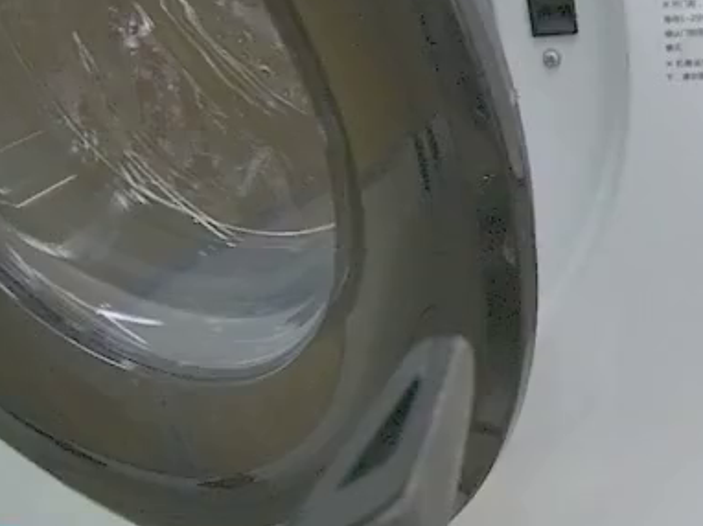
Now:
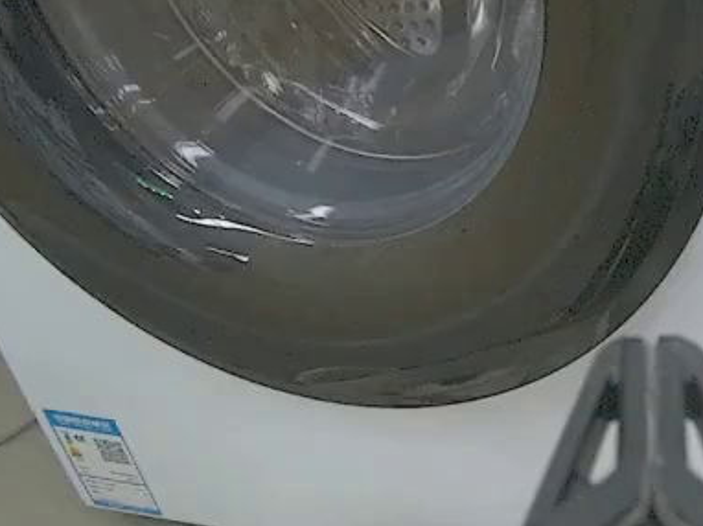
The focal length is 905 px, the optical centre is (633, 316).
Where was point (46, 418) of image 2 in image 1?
out of view
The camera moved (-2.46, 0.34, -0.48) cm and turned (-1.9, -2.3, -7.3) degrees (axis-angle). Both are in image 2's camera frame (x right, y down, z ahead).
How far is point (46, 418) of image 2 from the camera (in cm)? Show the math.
In image 1: out of view, so can't triangulate
Depth: about 71.3 cm
